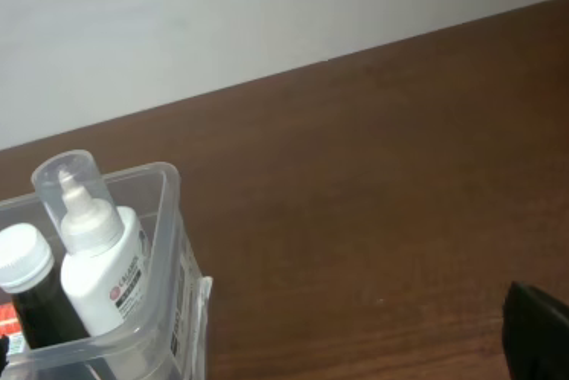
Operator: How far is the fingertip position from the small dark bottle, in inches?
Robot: 7 inches
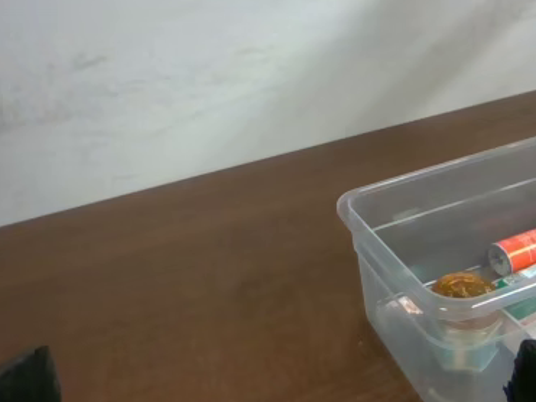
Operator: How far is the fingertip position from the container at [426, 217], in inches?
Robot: 11 inches
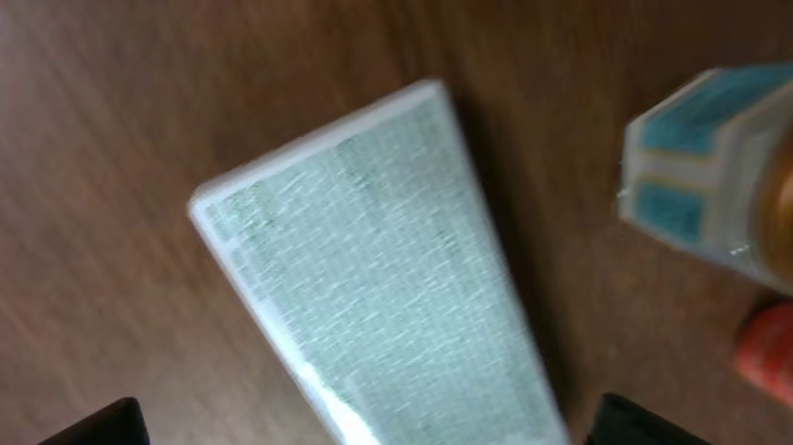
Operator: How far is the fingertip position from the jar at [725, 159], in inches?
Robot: 3 inches
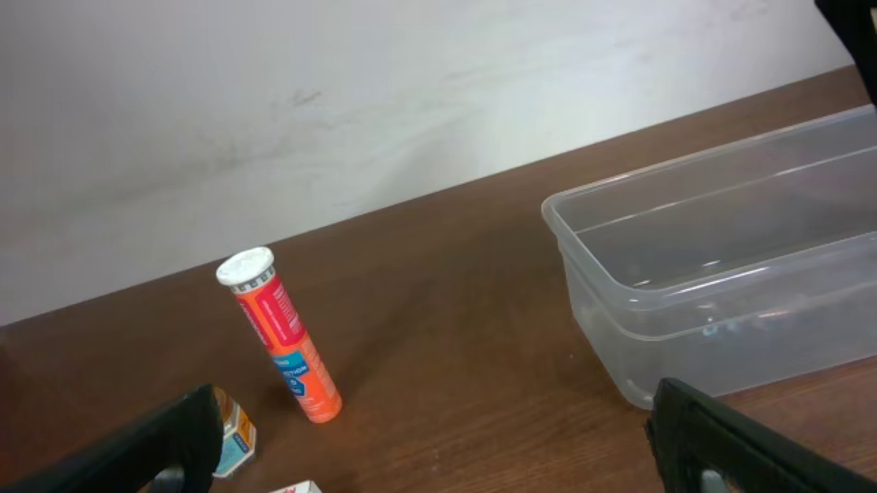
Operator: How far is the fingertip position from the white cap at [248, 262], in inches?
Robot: 8 inches
